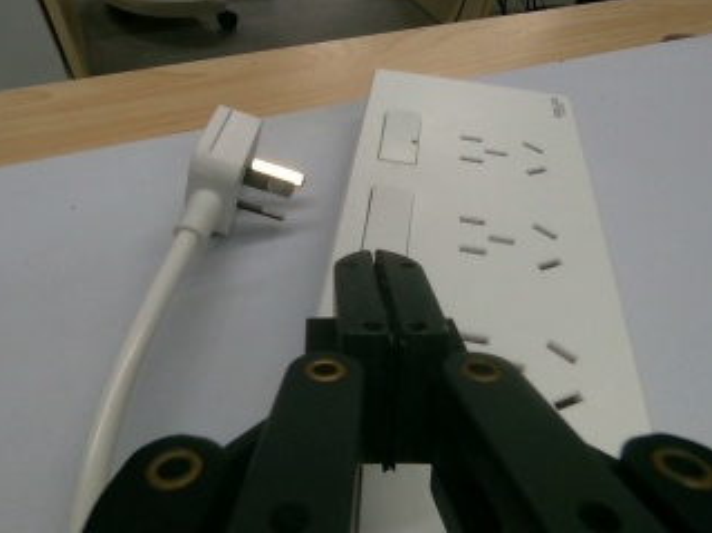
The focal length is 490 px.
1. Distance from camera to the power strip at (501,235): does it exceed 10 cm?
Yes.
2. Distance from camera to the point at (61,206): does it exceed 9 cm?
Yes.
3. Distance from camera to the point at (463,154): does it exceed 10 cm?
Yes.
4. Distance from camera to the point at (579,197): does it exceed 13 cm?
Yes.
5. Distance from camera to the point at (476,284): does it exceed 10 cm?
Yes.
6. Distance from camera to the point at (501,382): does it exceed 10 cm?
No.
